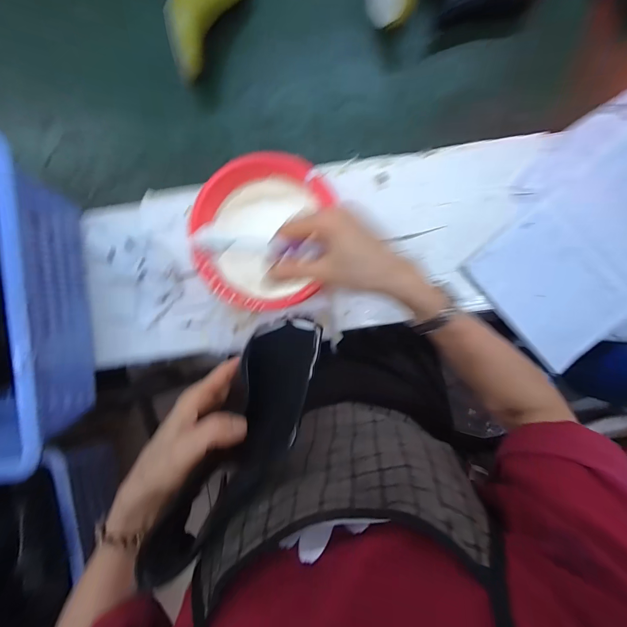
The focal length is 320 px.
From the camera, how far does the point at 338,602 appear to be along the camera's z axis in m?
0.19

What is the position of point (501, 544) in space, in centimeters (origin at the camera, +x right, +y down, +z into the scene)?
(12.3, 15.1, 21.0)

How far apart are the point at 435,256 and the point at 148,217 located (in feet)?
1.43

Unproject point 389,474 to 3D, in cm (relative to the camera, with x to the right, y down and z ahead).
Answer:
(5.8, 12.2, 24.3)

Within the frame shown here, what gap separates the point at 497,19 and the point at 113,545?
2.661 feet

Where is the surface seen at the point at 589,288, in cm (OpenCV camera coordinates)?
(38.9, -3.5, 45.2)

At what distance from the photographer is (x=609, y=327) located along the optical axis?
0.46 m

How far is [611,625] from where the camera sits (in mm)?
156

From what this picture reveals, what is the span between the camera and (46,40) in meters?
0.51

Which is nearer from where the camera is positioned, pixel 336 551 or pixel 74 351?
pixel 336 551

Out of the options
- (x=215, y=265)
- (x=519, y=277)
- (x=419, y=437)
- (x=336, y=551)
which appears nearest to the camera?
(x=336, y=551)

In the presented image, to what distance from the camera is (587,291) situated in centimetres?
45.3

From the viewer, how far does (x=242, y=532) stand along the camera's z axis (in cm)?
22.8

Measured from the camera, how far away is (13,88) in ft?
1.69

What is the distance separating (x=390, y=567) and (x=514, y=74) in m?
0.64

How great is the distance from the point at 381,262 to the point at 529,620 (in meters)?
0.25

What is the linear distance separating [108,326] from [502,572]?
1.785 ft

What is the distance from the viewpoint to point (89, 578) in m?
0.30

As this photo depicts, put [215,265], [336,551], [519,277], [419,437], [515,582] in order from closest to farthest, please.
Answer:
[515,582] → [336,551] → [419,437] → [215,265] → [519,277]

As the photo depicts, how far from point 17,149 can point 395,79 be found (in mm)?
619

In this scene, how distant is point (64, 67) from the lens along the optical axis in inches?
20.95

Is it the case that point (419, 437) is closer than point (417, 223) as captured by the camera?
Yes

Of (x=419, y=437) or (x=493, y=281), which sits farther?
(x=493, y=281)
